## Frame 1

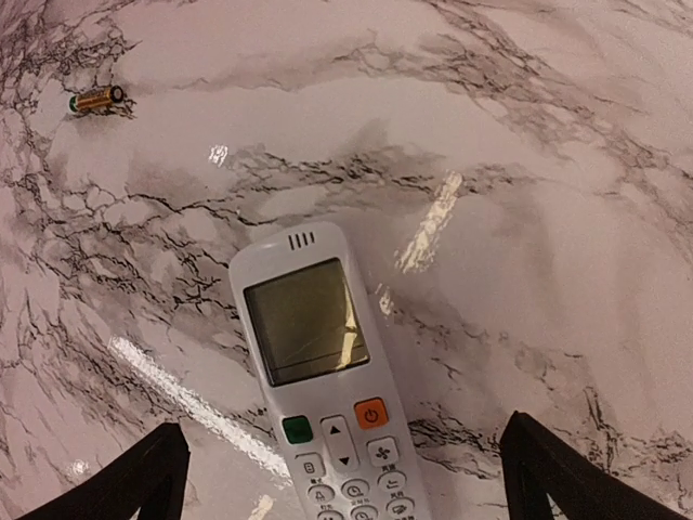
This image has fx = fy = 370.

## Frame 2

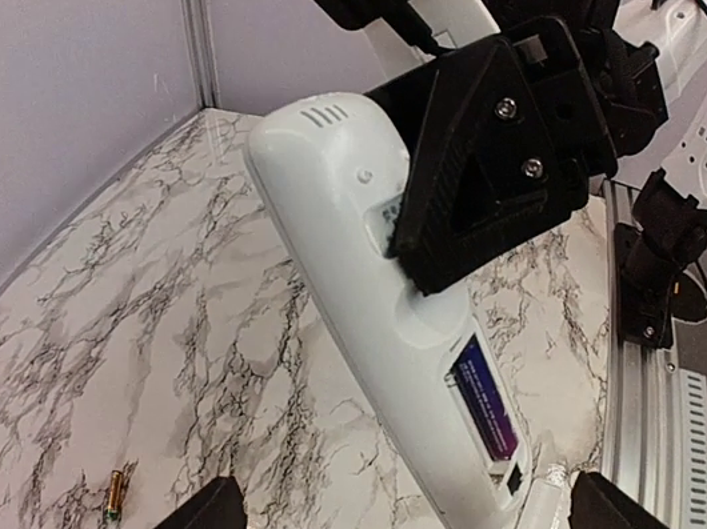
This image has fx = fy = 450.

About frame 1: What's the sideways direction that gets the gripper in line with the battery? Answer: Left
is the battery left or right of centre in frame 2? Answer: Right
